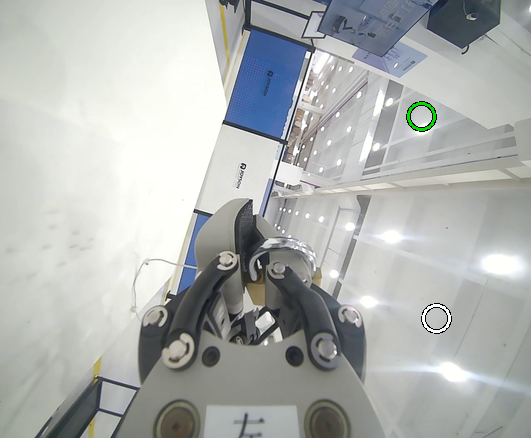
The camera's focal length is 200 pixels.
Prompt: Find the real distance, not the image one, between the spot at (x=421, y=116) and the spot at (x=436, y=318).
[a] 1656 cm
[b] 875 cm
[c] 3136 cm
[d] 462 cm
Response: d

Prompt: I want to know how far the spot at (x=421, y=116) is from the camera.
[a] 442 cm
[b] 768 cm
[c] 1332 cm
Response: a

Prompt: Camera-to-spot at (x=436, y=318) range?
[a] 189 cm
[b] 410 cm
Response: b

